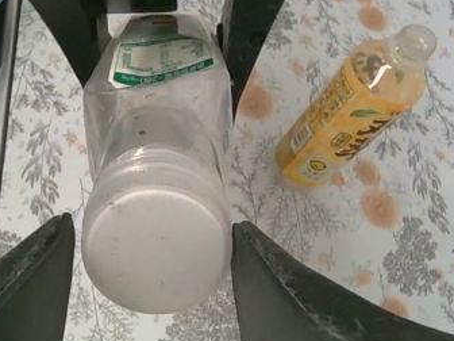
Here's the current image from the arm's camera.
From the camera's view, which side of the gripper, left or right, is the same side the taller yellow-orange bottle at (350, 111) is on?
right

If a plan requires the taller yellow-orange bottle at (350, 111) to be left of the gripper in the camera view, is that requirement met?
no

